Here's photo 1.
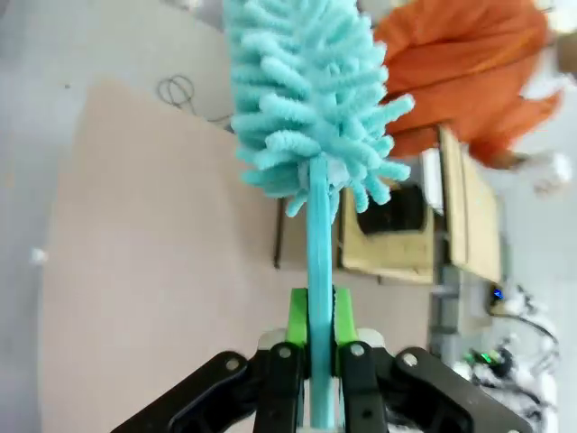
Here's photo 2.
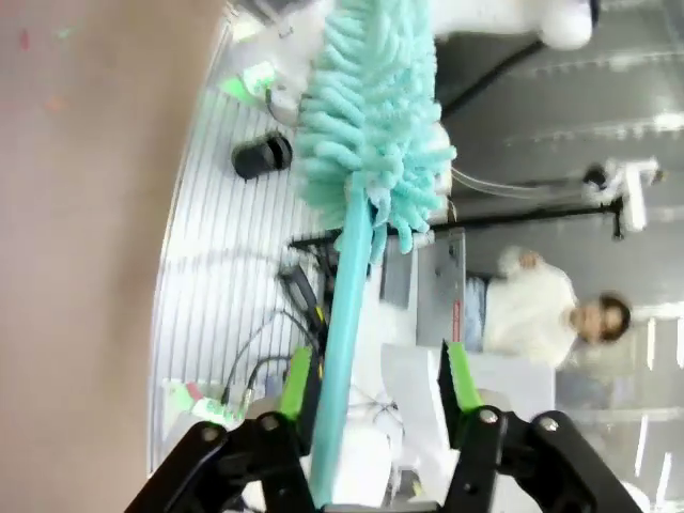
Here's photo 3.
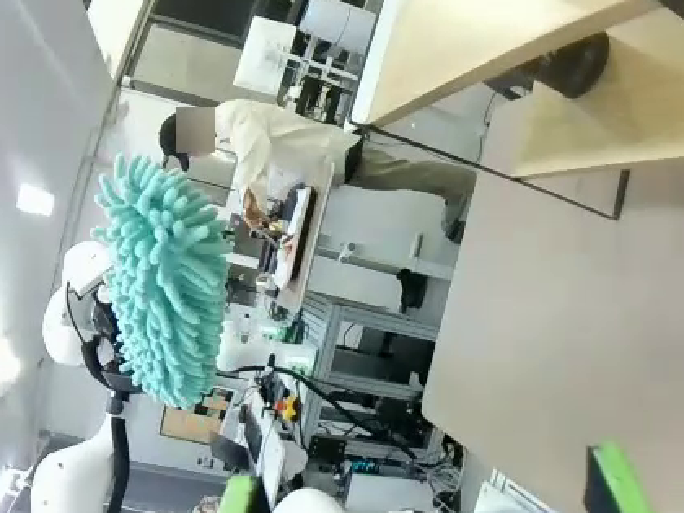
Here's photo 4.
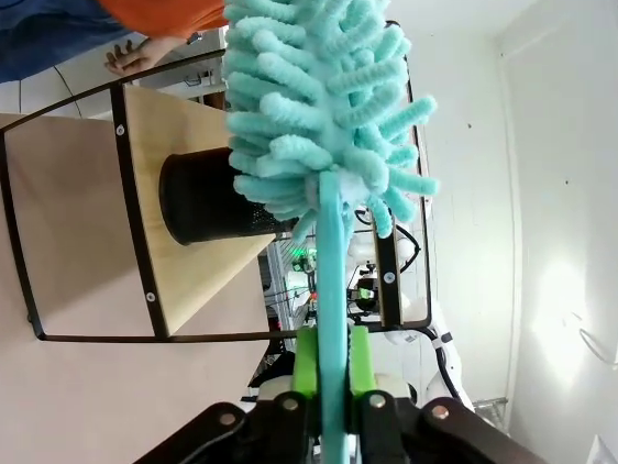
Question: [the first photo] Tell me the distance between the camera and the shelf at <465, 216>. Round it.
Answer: 17 in from the camera.

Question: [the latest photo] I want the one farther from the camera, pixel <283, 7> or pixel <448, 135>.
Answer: Looks like pixel <448, 135>.

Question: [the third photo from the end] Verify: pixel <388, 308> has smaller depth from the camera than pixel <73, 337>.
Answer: no

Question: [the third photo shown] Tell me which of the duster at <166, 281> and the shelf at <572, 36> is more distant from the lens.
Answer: Farther: the duster

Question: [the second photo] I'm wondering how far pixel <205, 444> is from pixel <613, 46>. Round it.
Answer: It's about 132 in.

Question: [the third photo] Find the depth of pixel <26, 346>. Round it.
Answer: Approximately 177 in.

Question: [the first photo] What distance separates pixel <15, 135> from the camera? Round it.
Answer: Roughly 35 in from the viewpoint.

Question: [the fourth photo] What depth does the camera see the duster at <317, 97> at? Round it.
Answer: Somewhere near 5 in.

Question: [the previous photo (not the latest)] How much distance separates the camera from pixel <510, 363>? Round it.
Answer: Pixel <510, 363> sits about 32 in away.

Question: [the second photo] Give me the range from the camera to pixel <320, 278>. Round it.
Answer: Depth: 38 in.

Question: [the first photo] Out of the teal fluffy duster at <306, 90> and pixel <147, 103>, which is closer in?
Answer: That would be the teal fluffy duster at <306, 90>.

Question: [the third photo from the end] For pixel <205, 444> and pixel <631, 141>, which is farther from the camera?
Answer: Pixel <631, 141> is further away.

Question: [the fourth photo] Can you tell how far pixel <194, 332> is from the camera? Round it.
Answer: Looks like 27 in.

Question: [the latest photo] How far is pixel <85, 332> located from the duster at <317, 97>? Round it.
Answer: Best guess: 16 in.

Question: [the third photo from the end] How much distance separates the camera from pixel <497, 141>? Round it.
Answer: That's 103 in.

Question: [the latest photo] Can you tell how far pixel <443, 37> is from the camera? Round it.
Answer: Approximately 121 in.

